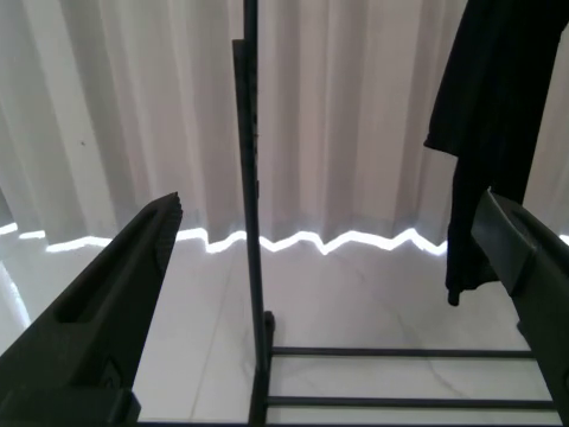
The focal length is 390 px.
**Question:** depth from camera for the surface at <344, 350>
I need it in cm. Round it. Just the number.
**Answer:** 101

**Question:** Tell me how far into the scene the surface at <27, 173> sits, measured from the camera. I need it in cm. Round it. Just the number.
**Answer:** 125

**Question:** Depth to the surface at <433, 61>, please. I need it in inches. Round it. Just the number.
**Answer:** 40

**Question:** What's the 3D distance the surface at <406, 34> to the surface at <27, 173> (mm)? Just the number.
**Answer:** 1219

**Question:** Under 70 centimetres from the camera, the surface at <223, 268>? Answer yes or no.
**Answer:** No

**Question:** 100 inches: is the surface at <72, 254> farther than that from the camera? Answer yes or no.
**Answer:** No

